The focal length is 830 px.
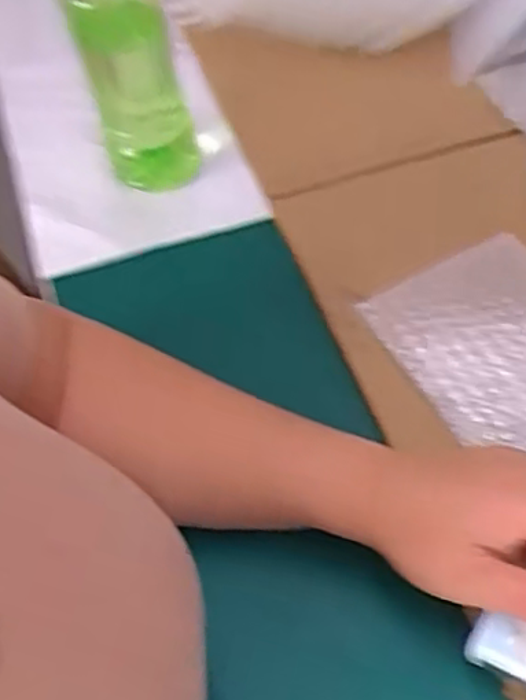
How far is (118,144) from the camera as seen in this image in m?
0.608

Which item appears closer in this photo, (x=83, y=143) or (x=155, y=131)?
(x=155, y=131)

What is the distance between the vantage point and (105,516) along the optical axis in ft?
1.043

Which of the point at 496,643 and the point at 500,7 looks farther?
the point at 500,7

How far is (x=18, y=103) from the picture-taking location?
0.711 m

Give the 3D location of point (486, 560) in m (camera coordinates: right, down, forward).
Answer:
(0.106, 0.100, 0.377)

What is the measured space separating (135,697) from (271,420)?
19.6 cm

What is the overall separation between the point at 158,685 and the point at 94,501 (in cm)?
7.3

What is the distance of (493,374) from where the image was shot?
0.480 metres

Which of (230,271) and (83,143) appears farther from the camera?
(83,143)

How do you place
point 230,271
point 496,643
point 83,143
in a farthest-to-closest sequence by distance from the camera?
point 83,143
point 230,271
point 496,643

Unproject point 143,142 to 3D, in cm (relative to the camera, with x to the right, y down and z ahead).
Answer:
(-8.2, -14.4, 60.8)

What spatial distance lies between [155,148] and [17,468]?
0.384 m

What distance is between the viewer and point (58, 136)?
683mm

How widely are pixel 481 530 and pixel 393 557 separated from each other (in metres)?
0.048

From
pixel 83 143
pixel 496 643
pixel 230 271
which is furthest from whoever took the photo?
pixel 83 143

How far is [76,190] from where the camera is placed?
63.9cm

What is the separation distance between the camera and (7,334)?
1.373 ft

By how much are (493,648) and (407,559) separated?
2.36 inches

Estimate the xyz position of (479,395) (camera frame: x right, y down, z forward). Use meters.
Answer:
(0.128, 0.027, 0.479)

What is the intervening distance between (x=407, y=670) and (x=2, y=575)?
0.255m

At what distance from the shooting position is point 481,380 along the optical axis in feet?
1.575

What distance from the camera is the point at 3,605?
260 mm
